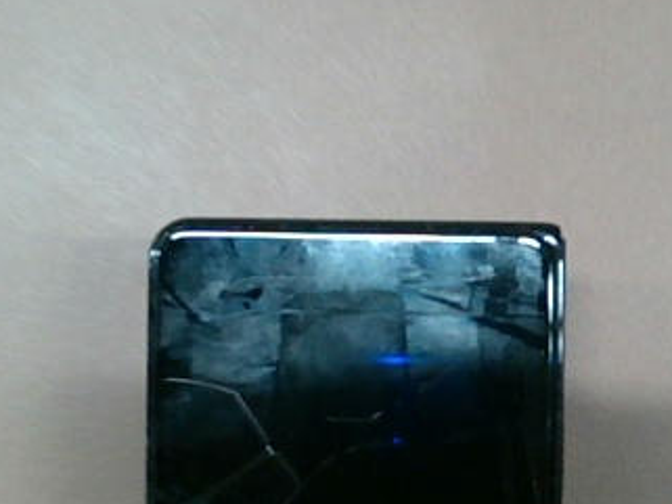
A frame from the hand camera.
Is the long black phone seen at column 354, row 498 at a shallower depth than pixel column 474, row 151? Return a boolean.
True

What's the distance from my viewpoint to pixel column 160, row 494 in centimetres?
~13.5 centimeters.

Which one is more distant from the lens: pixel column 446, row 396 or pixel column 82, row 450?
Pixel column 82, row 450.

How far off is pixel column 109, row 239 from whoever took this picture in centimetres?
~17.2 centimeters.

What distance separates pixel column 455, row 358 from the camera in centimetres?
~13.2 centimeters.

Estimate depth: pixel column 241, row 155. In centimetres, please.
~17.3 centimeters.

distance from pixel column 455, row 358 to the long black phone seen at column 354, row 498 in centimetres?
~2.8 centimeters.

